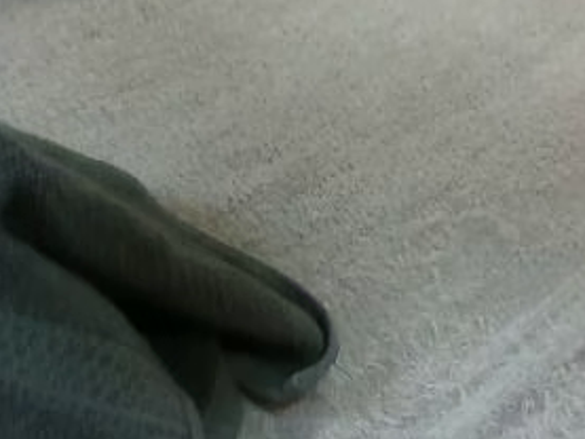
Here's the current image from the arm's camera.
Checking the spot at (398,404) against the spot at (497,161), the farther from the camera turns out to be the spot at (497,161).
Of the spot at (241,296) and the spot at (34,22), the more remote from the camera is the spot at (34,22).
Of the spot at (575,351) and the spot at (577,98), the lower depth value goes to the spot at (575,351).
The camera is separated from the spot at (11,22) by 50.2 centimetres.
Between the spot at (398,404) and the spot at (11,22), the distance is 21.1 centimetres.
